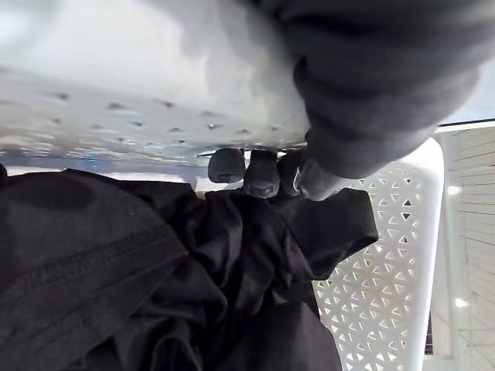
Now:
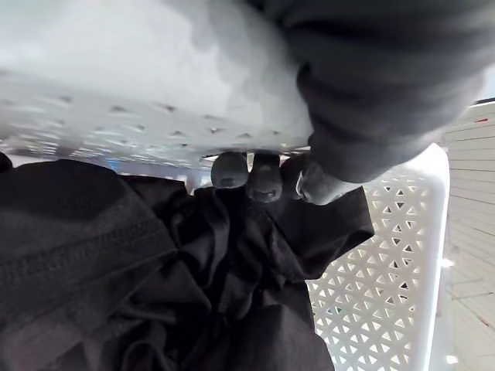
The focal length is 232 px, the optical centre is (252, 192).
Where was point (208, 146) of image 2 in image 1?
moved
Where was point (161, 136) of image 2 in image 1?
moved
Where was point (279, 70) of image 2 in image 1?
moved
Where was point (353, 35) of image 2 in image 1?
on the gripper
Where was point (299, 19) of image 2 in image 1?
on the gripper
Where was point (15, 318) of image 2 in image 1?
on the gripper
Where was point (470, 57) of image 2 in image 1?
on the gripper
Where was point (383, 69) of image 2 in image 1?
on the gripper
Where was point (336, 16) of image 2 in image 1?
on the gripper
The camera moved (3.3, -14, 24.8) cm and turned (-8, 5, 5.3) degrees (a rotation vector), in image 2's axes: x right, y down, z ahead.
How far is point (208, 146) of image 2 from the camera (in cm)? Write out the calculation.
Match in image 1: it moved, so can't triangulate
Depth ≈ 9.9 cm
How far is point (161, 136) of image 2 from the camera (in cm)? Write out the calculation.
Match in image 1: it moved, so can't triangulate
Depth ≈ 8.5 cm
